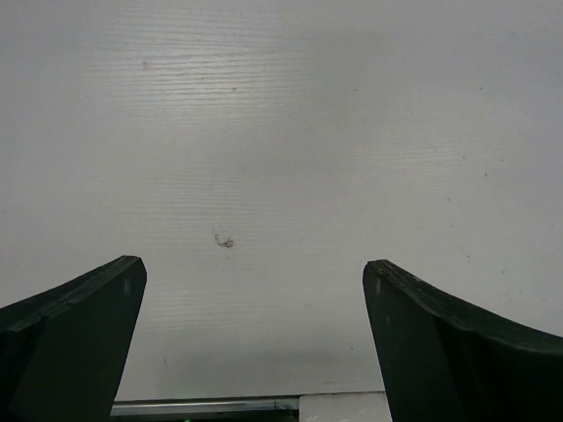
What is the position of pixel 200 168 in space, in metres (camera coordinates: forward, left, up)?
(0.320, 0.068, 0.035)

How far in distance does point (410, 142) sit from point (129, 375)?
12.33 inches

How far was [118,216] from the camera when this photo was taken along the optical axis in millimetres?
316

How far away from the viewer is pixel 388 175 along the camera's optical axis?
1.096 feet

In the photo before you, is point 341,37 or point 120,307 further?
point 341,37

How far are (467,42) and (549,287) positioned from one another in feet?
0.746

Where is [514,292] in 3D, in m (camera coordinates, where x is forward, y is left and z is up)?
(0.348, -0.208, -0.072)

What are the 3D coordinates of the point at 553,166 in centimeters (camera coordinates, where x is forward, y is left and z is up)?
(34.6, -23.9, 3.9)

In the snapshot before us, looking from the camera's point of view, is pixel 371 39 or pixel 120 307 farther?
pixel 371 39

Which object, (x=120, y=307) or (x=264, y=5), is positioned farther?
(x=264, y=5)

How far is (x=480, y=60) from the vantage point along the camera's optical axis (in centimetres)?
33.7

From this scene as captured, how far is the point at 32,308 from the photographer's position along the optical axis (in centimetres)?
8.5

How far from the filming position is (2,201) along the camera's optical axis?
30.8 cm

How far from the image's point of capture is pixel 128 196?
316mm

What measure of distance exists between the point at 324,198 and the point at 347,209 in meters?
0.022

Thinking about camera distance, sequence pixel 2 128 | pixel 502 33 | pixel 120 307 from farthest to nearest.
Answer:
pixel 502 33 > pixel 2 128 > pixel 120 307

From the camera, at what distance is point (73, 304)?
0.091m

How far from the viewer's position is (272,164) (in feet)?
1.067

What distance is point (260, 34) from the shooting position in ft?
1.052

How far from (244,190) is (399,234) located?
139mm

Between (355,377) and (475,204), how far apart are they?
0.185m

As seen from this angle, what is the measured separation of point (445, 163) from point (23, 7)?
0.372 meters

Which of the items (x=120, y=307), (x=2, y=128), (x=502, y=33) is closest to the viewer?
(x=120, y=307)
